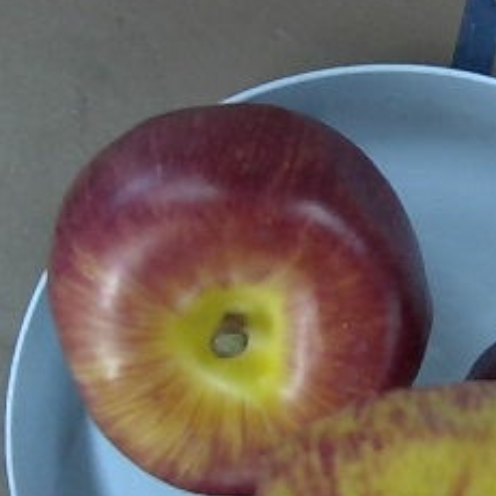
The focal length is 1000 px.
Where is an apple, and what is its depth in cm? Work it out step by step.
Pixel: (236, 272)
Opposite edges: (77, 385), (384, 180)
Span in pixels = √((384 − 77)² + (385 − 180)²) = 369 px
Real span ≈ 6.9 cm
Distance = focal length × real span ÷ span in pixels = 1000 × 6.9 ÷ 369 = 18.7 cm
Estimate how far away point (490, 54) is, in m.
0.244
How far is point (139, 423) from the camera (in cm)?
18.3
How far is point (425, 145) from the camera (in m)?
0.239
